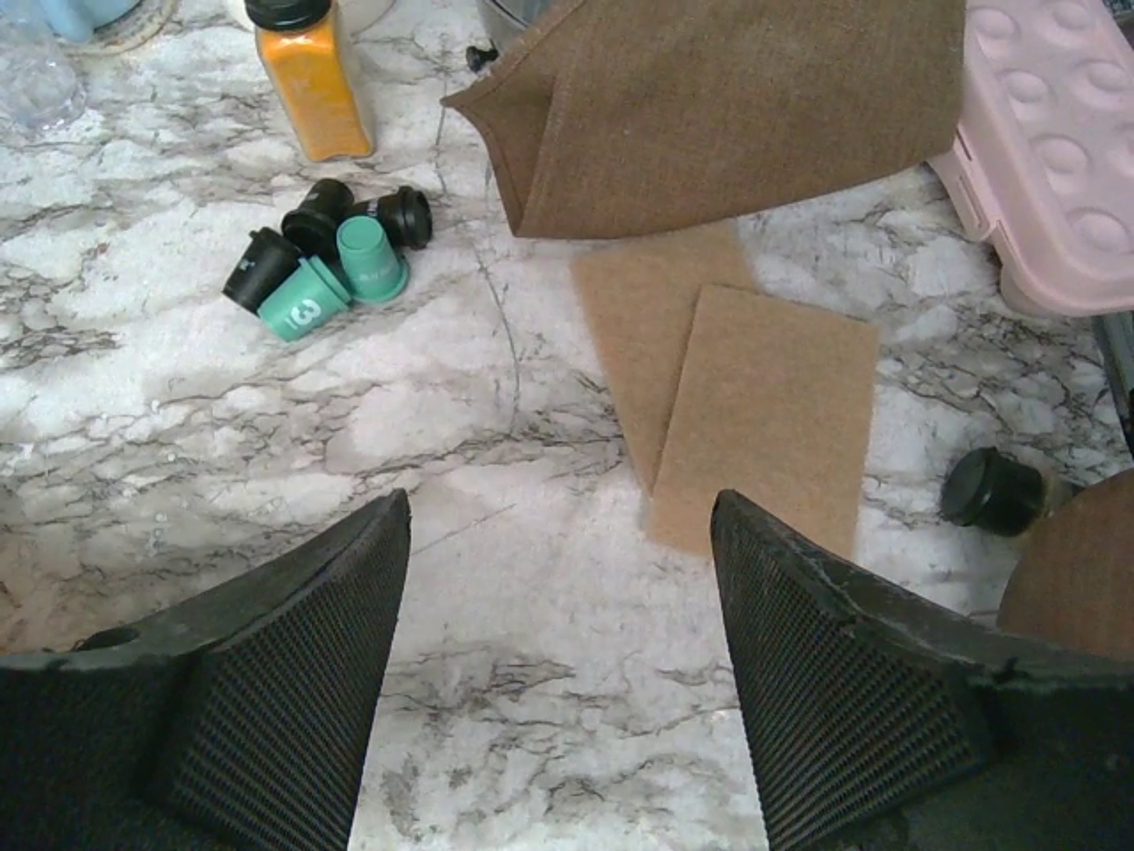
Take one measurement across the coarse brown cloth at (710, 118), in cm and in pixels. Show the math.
Actual span ~ 28.0 cm
Endpoints: (468, 118), (957, 118)
Apparent span = 957 - 468 = 489 px
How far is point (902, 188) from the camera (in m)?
0.429
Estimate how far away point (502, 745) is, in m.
0.316
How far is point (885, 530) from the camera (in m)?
0.352
